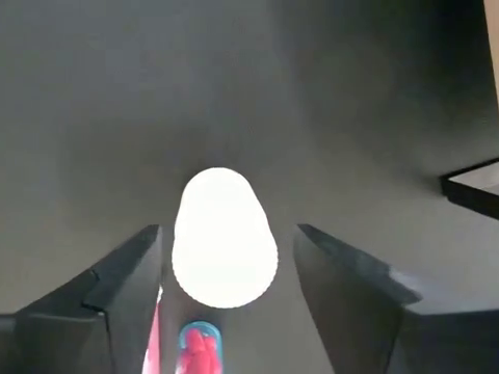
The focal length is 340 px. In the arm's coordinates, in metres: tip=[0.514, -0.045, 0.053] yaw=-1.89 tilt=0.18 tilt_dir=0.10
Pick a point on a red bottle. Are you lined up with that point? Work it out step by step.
Red bottle: pixel (200, 351)
Spot straight below the gripper: (236, 243)
Gap right in the picture ≈ -0.014 m
Gap up in the picture ≈ -0.068 m
Picture right, in the arm's axes = (cos(yaw), sin(yaw)) = (cos(-1.89), sin(-1.89)) = (-0.314, -0.949)
Picture up, in the arm's axes = (-sin(yaw), cos(yaw)) = (0.949, -0.314)
Move = gap right × picture right + gap up × picture up = -0.014 × (-0.314, -0.949) + (-0.068) × (0.949, -0.314) = (-0.060, 0.035) m
New position = tip + move = (0.514, -0.045) + (-0.060, 0.035) = (0.454, -0.010) m
Distance to move = √((-0.060)² + 0.035²) = 0.069 m
Lined up (within 0.02 m)? 0.069 ≥ 0.02, so no
